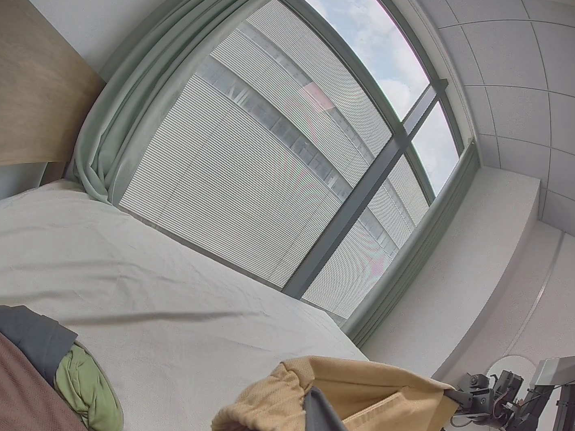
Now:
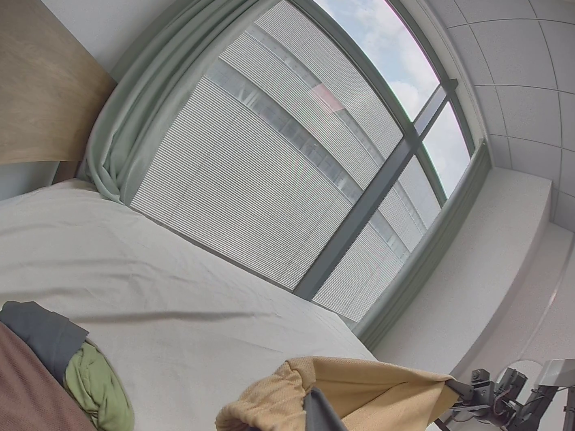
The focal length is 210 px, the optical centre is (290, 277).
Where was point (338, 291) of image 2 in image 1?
[328, 289]
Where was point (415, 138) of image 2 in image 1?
[404, 137]
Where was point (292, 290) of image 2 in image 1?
[281, 288]
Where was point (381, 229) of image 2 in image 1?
[370, 226]
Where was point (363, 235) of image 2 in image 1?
[353, 234]
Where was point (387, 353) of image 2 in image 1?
[376, 350]
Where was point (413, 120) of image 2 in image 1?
[402, 119]
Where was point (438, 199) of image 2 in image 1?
[426, 197]
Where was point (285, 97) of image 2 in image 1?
[275, 96]
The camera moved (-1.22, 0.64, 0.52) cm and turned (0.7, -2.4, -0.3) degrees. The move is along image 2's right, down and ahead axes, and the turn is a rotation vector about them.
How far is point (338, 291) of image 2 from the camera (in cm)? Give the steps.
Same point in image 1: (328, 289)
Lens distortion: small
Without the rotation = (328, 289) rotated by (-0.7, 2.4, 0.3) degrees = (337, 292)
Parallax in x = 337 - 338 = -1 px, too small to triangulate
Estimated depth ≈ 172.0 cm
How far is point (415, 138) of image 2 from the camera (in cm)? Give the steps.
Same point in image 1: (404, 137)
Lens distortion: too large to triangulate
Estimated depth ≈ 134.5 cm
